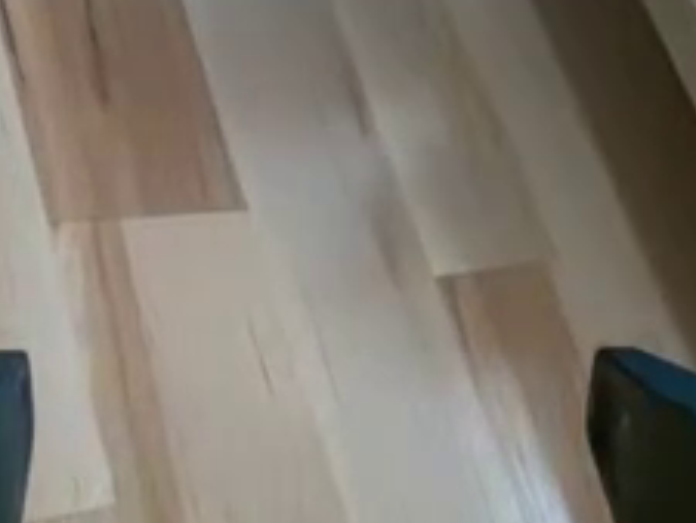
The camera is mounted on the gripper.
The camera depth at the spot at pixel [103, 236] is 17.8 centimeters.
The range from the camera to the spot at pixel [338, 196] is 21.7 centimeters.
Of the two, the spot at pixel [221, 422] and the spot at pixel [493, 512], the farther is the spot at pixel [493, 512].
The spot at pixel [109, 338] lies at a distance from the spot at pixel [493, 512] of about 8.7 centimeters.
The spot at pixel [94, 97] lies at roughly 18.8 centimeters from the camera.
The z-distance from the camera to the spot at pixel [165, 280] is 18.2 centimeters.
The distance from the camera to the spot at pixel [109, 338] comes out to 17.0 centimeters.
